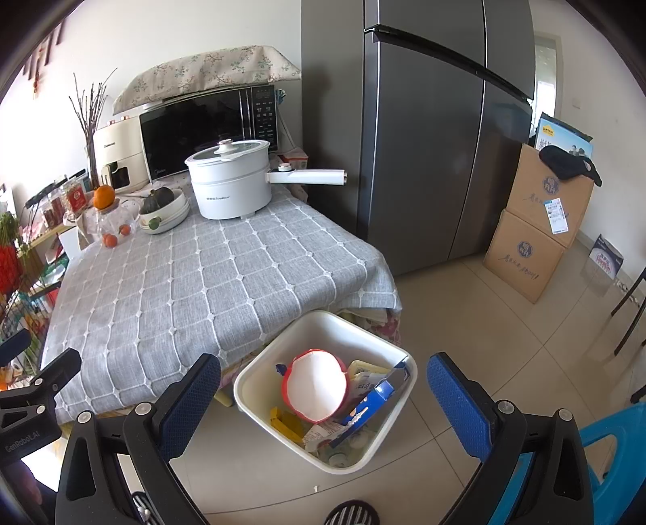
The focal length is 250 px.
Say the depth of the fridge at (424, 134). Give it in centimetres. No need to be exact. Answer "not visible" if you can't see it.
55
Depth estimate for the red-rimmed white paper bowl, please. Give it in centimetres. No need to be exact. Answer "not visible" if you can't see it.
37
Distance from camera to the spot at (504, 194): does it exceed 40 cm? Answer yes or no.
Yes.
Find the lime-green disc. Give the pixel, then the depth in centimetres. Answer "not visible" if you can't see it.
not visible
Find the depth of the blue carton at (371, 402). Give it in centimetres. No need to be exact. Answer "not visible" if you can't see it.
30
